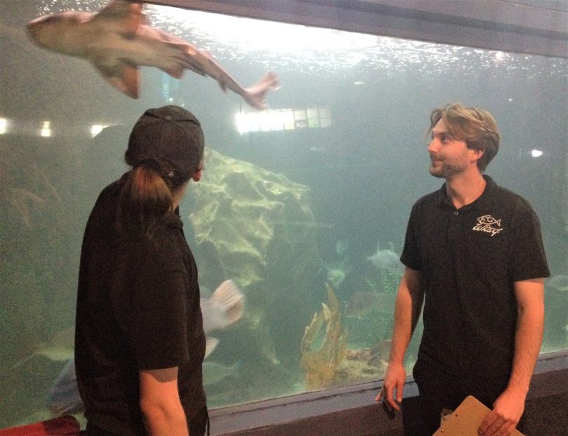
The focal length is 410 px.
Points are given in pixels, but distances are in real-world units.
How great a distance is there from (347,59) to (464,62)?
267 inches

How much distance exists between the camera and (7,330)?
3.33 metres

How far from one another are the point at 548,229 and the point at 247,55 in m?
10.7

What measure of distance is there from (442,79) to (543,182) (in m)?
17.0

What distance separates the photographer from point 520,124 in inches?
894

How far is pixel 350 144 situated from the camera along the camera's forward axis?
93.4ft

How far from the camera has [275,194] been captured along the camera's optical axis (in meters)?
7.48

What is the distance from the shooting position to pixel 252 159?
1877cm

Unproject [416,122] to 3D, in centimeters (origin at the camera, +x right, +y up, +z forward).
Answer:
(1110, 797, 3384)

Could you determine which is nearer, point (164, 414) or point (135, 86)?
point (164, 414)

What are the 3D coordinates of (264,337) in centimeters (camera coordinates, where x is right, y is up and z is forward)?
(-32, -191, 649)

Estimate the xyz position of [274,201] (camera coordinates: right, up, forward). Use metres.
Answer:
(-0.17, 0.31, 7.41)

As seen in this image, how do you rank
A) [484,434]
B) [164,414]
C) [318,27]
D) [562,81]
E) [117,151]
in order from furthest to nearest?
[562,81] > [117,151] > [318,27] > [484,434] > [164,414]

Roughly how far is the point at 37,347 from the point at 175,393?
2.98 metres

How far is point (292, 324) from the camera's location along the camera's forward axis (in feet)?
28.8

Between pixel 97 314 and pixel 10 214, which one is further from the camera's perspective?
pixel 10 214

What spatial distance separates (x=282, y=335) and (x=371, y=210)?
68.5 feet

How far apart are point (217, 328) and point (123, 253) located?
60.5 inches

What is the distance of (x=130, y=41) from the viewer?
1882 millimetres

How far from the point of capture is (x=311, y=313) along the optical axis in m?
9.73

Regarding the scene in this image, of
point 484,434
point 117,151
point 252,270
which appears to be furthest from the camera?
point 252,270

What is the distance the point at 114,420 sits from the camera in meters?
1.19

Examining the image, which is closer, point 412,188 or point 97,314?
point 97,314
